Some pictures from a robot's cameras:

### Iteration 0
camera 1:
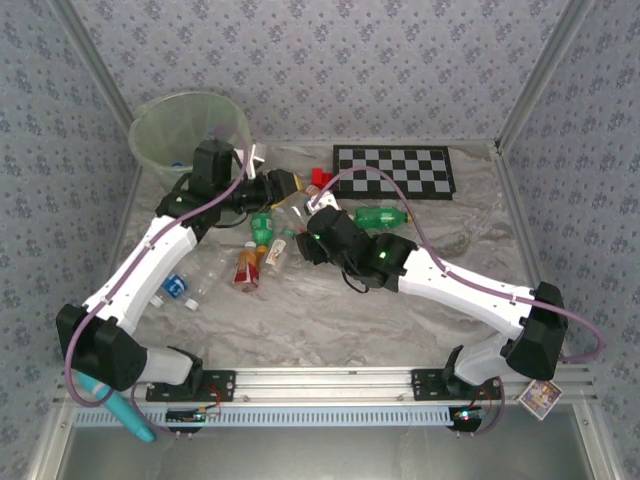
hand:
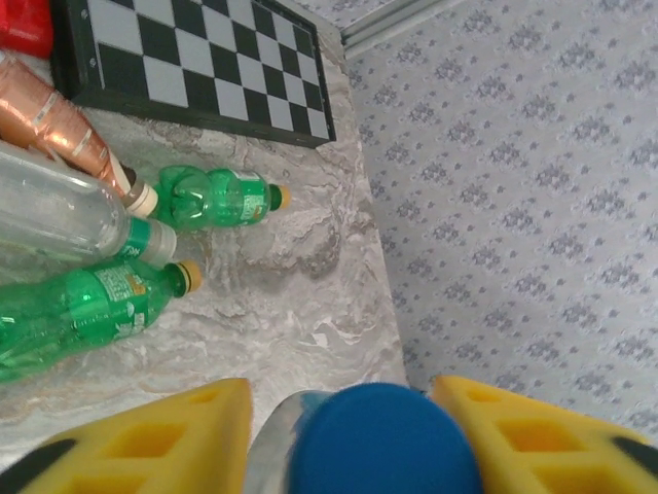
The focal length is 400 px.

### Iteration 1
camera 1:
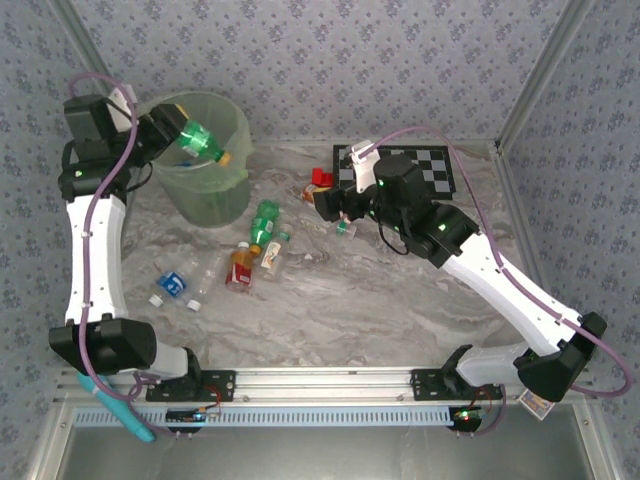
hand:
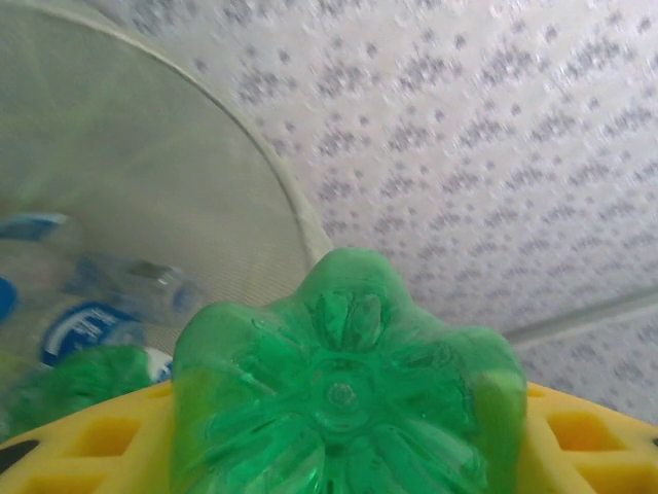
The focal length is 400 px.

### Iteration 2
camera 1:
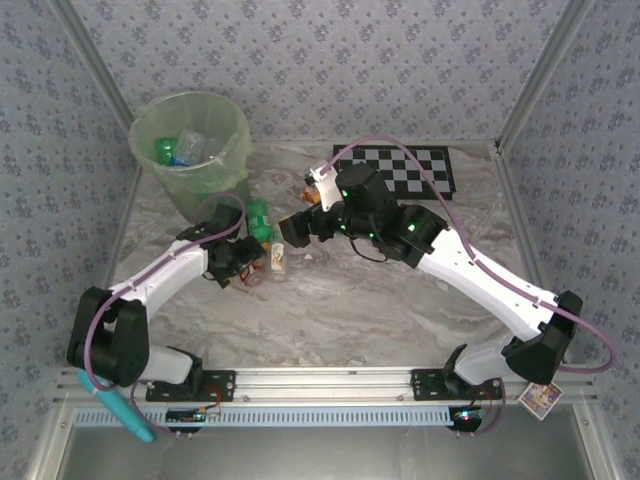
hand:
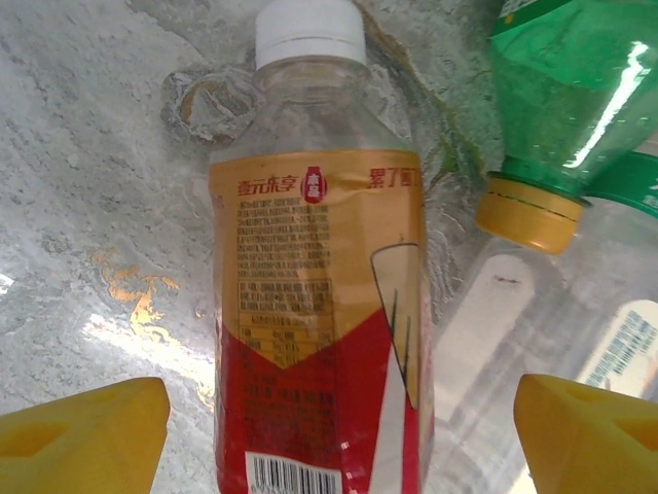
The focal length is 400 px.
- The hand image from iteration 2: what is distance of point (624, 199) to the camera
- 12.9 cm.
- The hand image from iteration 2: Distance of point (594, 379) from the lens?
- 11.6 cm.
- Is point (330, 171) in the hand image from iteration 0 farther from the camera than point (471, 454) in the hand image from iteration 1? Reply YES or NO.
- YES.
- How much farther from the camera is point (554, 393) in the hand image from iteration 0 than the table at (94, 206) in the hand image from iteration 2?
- 57.2 cm.
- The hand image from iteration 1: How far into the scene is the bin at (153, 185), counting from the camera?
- 34.0 cm.
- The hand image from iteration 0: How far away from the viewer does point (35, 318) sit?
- 24.9 cm.
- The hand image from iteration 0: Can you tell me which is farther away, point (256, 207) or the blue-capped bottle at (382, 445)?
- Point (256, 207).
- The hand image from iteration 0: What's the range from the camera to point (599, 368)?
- 65.0 cm.
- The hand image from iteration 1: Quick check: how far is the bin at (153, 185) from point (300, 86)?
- 19.1 cm.
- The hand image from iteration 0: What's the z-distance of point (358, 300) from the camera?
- 65.8 cm.
